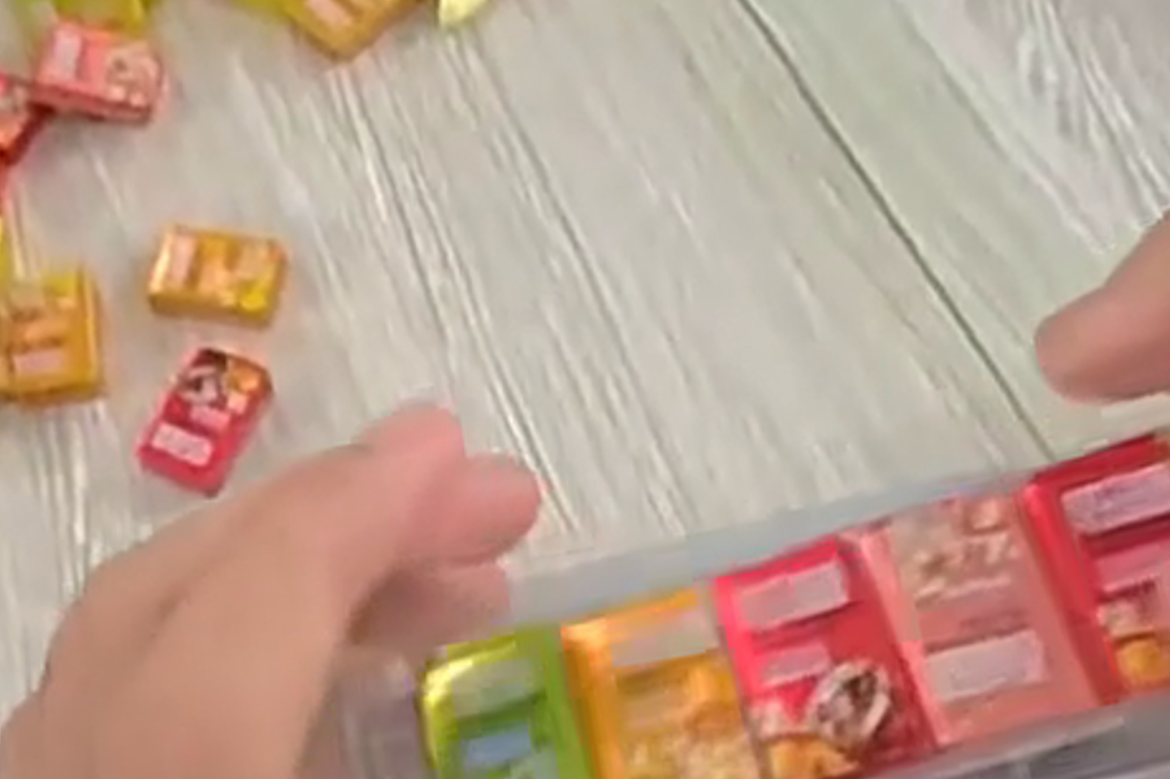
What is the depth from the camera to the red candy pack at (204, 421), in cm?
34.8
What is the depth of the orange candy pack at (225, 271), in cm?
36.5
